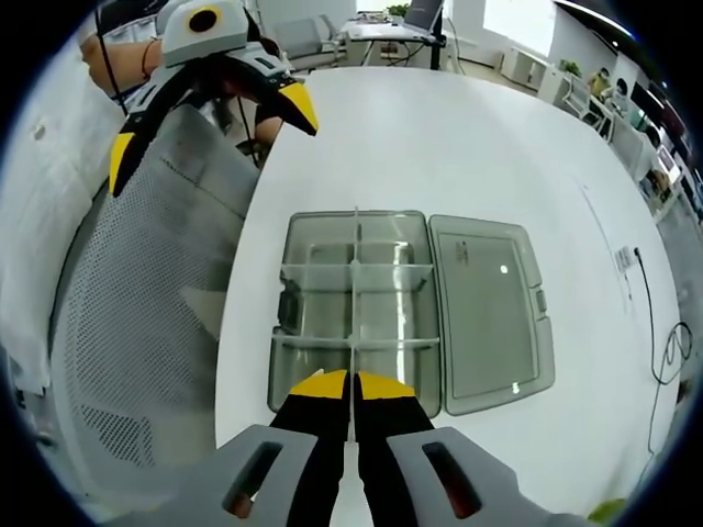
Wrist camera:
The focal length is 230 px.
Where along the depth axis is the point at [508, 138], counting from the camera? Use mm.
314

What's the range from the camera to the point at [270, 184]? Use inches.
11.1

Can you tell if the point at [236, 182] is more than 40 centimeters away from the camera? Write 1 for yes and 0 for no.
0

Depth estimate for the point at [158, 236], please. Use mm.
181

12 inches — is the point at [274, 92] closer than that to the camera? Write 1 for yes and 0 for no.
1

